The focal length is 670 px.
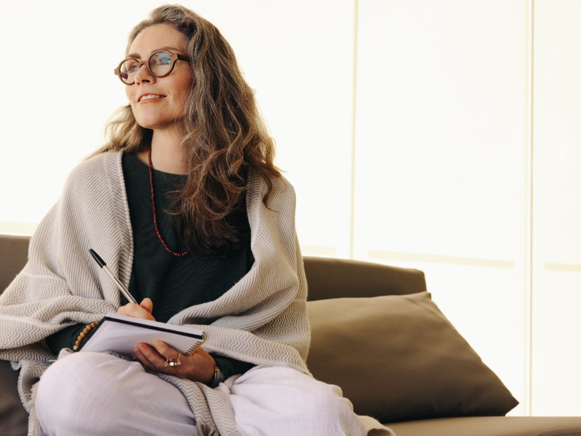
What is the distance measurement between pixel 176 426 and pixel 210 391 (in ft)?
0.37

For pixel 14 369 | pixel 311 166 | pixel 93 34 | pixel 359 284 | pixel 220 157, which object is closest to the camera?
pixel 14 369

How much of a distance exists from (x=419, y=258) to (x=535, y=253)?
65cm

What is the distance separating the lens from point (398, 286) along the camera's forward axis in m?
2.13

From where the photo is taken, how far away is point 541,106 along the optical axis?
3505mm

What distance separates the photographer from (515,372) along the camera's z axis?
350 centimetres

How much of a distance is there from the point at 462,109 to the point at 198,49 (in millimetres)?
2219

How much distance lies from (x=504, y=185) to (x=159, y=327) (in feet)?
9.23

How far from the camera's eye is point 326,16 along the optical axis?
315cm

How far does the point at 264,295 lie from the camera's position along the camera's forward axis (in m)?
1.38

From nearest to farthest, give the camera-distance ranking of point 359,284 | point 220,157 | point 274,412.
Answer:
1. point 274,412
2. point 220,157
3. point 359,284

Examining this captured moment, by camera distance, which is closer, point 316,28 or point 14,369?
point 14,369

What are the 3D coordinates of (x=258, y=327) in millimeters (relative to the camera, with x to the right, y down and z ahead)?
(-66, 225, 1389)

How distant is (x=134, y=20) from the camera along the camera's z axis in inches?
101

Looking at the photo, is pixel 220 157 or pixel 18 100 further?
pixel 18 100

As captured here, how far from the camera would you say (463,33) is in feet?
11.4

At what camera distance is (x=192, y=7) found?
2.79 meters

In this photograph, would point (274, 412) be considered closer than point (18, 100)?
Yes

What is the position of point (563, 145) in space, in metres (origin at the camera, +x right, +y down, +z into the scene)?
(1.45, -0.39, 3.52)

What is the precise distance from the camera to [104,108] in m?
2.50

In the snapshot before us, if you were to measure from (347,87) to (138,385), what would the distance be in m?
2.36

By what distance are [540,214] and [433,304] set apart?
1.77m

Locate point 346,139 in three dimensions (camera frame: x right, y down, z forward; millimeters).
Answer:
(264, -369, 3175)
